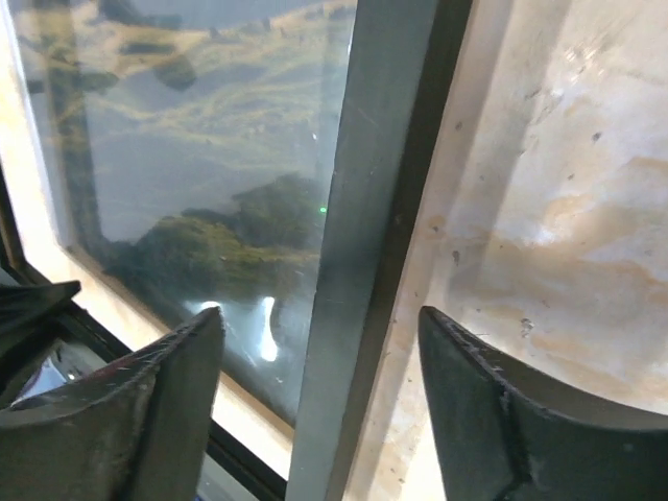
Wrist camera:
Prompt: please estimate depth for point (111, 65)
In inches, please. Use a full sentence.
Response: From the viewpoint of this photo, point (111, 65) is 9.3 inches away.

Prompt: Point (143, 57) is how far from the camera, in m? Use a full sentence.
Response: The distance from the camera to point (143, 57) is 0.215 metres.

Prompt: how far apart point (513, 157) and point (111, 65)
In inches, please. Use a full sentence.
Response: distance from point (513, 157) to point (111, 65) is roughly 8.4 inches

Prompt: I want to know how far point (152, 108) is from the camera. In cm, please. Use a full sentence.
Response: The distance between the lens and point (152, 108) is 22.5 centimetres.

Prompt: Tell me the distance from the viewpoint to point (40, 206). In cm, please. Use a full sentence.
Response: Along the camera's viewing axis, point (40, 206) is 39.7 centimetres out.

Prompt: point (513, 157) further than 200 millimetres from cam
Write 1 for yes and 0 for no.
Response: 0

